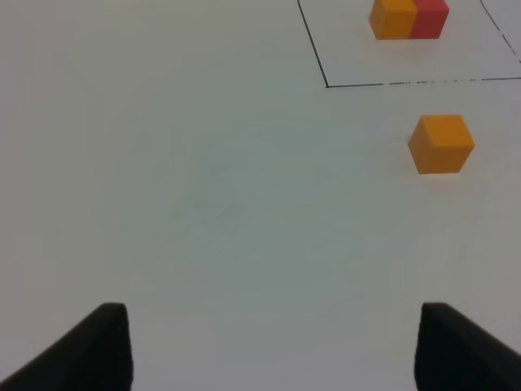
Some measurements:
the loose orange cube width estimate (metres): 0.06
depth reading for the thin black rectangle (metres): 0.56
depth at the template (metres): 0.59
